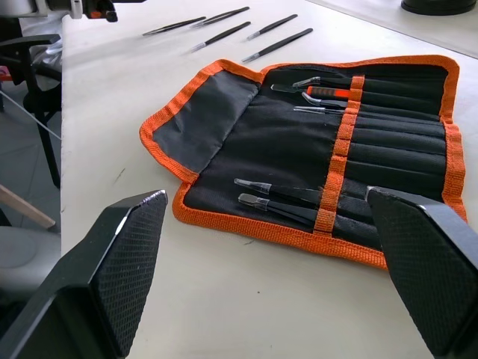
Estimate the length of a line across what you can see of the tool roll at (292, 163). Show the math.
Physical size: about 18.2 cm
Edge pixels: (166, 167), (462, 160)
Size in the image = sqrt((462 - 166)^2 + (167 - 160)^2) = 296 px
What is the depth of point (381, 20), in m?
0.353
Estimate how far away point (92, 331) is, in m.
0.058
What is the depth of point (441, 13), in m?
0.336
